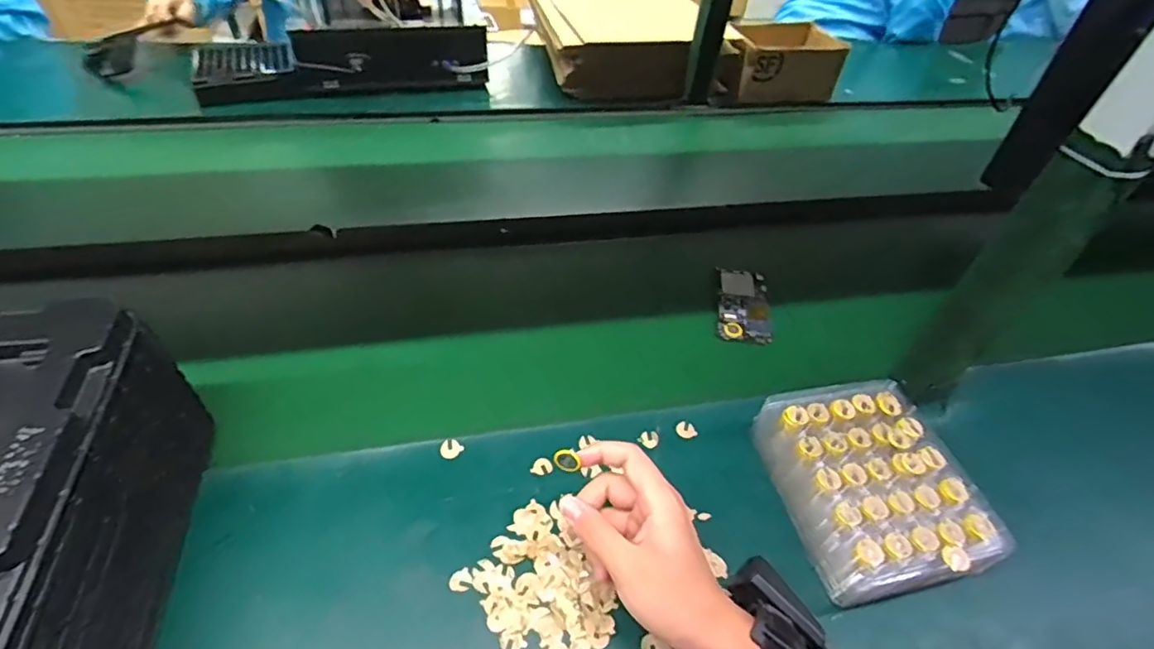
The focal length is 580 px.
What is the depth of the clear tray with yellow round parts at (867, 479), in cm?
51.8
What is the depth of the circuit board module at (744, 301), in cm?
72.3
